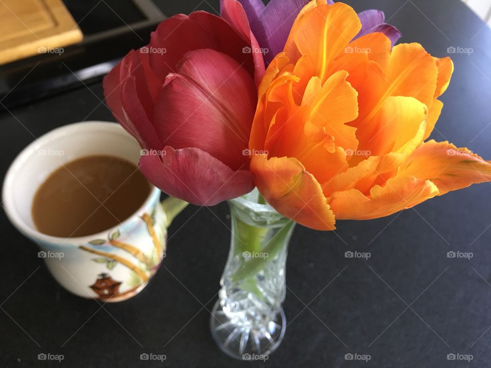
(1) Need the farther of point (92, 286) and the tulip petal at (208, 107) from the camera.
Solution: Point (92, 286).
(2) distance camera the vase base at (246, 336)
Round it.
Solution: Roughly 0.48m.
(3) I need the actual distance from the vase base at (246, 336) to the tulip petal at (208, 107), not the on-screen one. Round it.
Solution: Roughly 0.21m.
(4) what depth is the glass vase at (253, 281) at
Round it.
Solution: Roughly 0.45m.
